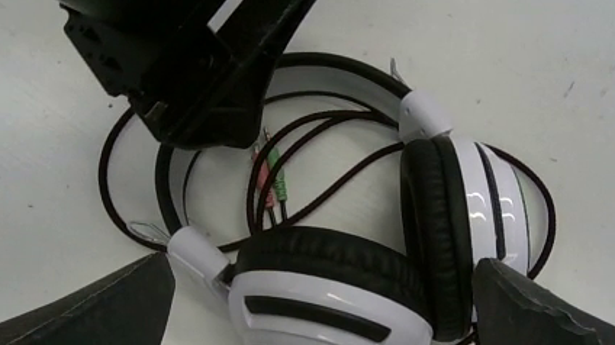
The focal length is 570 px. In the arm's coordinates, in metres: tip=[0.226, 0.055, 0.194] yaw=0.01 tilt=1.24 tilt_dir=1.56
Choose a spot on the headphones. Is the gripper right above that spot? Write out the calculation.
Headphones: pixel (347, 312)
Spot straight below the gripper: (313, 327)
Offset right in the image ≈ 0.013 m
Offset up in the image ≈ 0.006 m
Image right, in the arm's axes = (cos(yaw), sin(yaw)) = (cos(0.01), sin(0.01)) = (1.000, 0.010)
Image up, in the arm's axes = (-sin(yaw), cos(yaw)) = (-0.010, 1.000)
Move = offset right × image right + offset up × image up = 0.013 × (1.000, 0.010) + 0.006 × (-0.010, 1.000) = (0.013, 0.006) m
Target = tip + move = (0.226, 0.055) + (0.013, 0.006) = (0.239, 0.061) m
Length of the move = √(0.013² + 0.006²) = 0.014 m
Lined up (within 0.02 m)? 0.014 < 0.02, so yes
